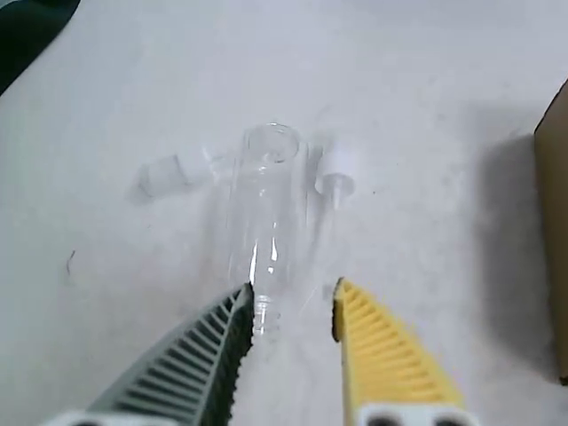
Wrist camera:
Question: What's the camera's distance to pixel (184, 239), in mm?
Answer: 241 mm

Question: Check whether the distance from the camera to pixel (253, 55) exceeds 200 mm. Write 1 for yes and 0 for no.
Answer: 1

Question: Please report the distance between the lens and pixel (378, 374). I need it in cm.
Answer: 8.7 cm

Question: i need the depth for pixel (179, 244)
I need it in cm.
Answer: 24.0 cm

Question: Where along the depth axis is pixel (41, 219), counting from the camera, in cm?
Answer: 25.7 cm

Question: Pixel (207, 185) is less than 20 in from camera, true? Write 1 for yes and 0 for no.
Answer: 1

